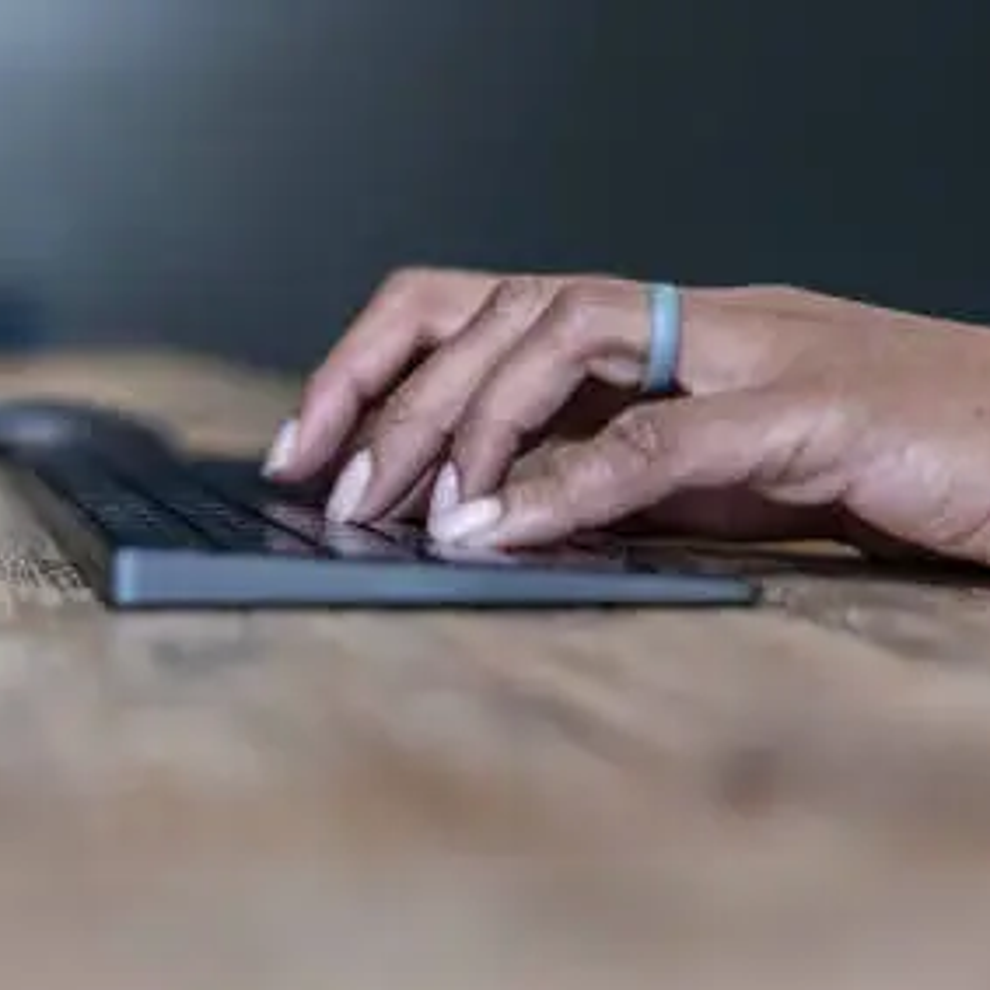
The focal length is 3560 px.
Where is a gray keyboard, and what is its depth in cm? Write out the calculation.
Location: (309, 554)
Edge pixels: (36, 512), (750, 603)
Apparent size = √((750 − 36)² + (603 − 512)²) = 720 px
True size ≈ 14.7 cm
Distance = focal length × true size / apparent size = 3560 × 14.7 / 720 = 72.7 cm
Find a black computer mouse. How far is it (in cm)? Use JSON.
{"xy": [22, 432], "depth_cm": 114.4}
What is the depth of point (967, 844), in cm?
55.9
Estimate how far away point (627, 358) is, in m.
0.80
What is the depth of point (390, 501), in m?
0.82
